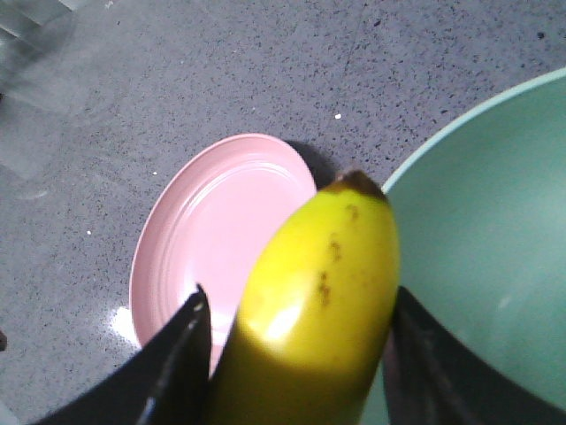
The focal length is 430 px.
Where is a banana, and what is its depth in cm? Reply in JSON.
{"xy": [297, 365], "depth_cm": 8.6}
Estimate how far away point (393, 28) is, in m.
0.348
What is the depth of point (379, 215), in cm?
9.8
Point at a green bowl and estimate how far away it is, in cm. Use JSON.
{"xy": [478, 197], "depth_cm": 19.5}
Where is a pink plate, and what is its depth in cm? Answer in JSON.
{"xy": [218, 212], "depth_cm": 38.0}
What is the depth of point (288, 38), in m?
0.427
